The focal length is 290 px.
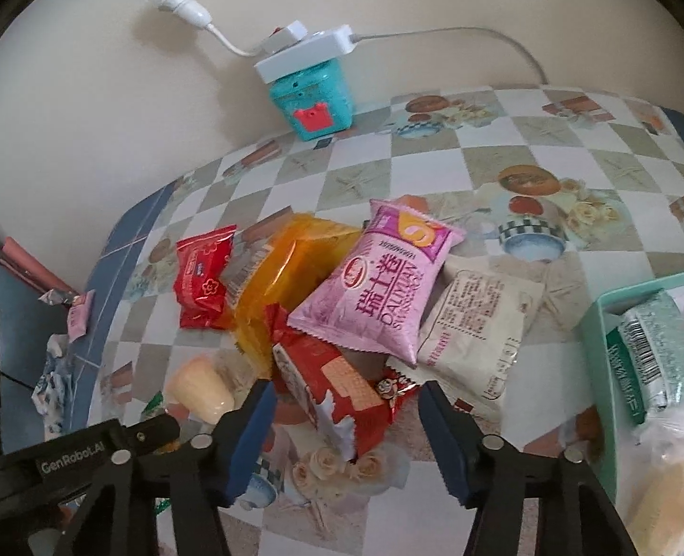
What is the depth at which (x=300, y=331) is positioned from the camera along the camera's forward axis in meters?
0.15

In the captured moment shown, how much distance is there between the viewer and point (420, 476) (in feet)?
0.39

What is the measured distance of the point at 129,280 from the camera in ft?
1.17

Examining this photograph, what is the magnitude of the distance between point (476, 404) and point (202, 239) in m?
0.24

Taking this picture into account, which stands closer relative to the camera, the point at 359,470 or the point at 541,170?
the point at 359,470

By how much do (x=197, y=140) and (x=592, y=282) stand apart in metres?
0.55

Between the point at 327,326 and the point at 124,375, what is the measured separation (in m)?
0.28

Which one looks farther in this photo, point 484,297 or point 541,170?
point 541,170

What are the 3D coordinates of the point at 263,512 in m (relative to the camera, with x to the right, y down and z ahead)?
(-0.050, 0.144, 0.133)

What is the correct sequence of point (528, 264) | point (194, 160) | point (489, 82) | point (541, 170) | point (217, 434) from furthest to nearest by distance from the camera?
1. point (194, 160)
2. point (489, 82)
3. point (541, 170)
4. point (528, 264)
5. point (217, 434)

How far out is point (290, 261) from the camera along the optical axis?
18.0 centimetres

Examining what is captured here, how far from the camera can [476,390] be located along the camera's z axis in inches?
4.79

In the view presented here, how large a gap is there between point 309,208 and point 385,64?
23.7 centimetres

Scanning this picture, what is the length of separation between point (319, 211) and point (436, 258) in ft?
0.43

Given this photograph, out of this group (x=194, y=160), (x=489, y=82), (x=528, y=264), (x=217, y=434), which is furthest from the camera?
(x=194, y=160)

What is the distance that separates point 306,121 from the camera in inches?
12.51

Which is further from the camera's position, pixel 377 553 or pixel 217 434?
pixel 377 553

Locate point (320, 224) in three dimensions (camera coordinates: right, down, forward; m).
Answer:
(-0.014, -0.035, 0.189)

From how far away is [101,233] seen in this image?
25.79 inches

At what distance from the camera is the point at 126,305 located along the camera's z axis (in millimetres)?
324

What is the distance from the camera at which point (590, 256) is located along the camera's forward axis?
14.2 centimetres

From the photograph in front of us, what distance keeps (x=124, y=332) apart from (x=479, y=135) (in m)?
0.47

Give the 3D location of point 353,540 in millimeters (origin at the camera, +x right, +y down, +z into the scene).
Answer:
(6, 141, 110)
